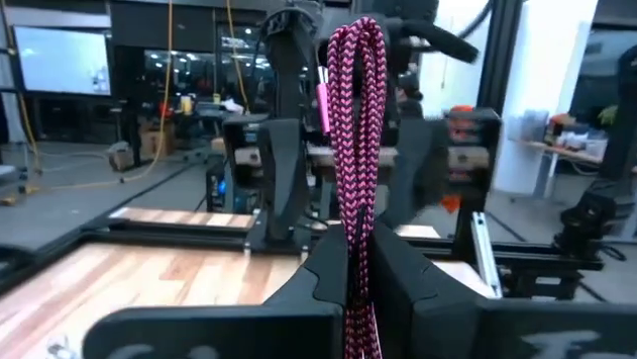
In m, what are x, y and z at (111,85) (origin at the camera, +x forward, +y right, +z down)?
(3.964, -2.500, -1.134)

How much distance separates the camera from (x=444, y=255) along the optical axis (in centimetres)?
63.6

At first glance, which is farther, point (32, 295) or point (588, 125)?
point (588, 125)

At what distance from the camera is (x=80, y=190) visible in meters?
3.386

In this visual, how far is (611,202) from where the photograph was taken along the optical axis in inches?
22.46

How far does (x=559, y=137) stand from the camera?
11.381 feet

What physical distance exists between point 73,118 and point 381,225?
5.804 meters

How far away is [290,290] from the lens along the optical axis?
6.4cm

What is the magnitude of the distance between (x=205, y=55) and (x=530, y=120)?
4.074 meters

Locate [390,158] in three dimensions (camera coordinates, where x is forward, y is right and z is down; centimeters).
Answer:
(21.9, 4.8, -1.4)

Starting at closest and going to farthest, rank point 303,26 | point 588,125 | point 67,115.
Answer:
1. point 303,26
2. point 588,125
3. point 67,115

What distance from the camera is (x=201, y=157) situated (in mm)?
4967

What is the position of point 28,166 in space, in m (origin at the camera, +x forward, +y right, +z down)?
(3.664, -3.237, -0.146)

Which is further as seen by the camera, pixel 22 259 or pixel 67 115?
pixel 67 115

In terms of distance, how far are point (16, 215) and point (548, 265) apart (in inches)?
141.52

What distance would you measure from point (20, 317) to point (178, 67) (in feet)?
14.586

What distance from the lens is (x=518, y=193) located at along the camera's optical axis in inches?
153.79

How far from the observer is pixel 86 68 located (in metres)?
3.880

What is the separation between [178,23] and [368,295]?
16.126ft

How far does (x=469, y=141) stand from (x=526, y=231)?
3.455 m

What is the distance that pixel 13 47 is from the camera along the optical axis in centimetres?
373.6

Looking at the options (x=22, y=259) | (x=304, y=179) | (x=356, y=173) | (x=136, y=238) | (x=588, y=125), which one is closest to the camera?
(x=356, y=173)

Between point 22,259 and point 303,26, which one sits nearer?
point 303,26
